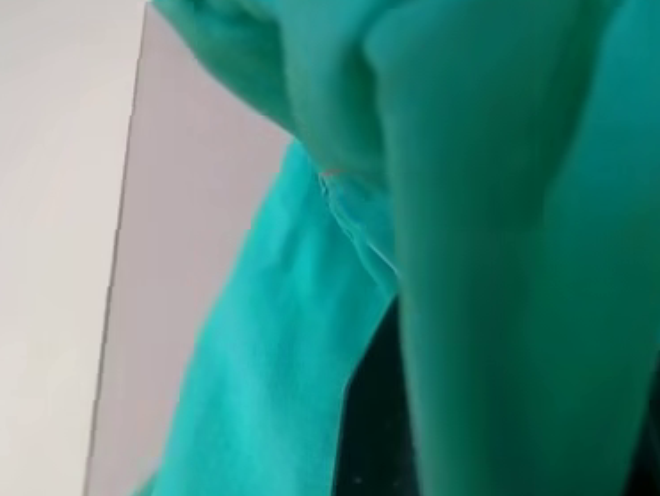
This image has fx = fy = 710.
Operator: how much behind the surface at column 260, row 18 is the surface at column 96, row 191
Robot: 25.7 cm
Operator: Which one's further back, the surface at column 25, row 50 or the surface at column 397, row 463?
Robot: The surface at column 25, row 50
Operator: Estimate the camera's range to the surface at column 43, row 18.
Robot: 44.9 cm
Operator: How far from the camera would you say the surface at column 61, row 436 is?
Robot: 26.7 cm
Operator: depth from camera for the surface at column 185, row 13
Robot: 7.4 cm
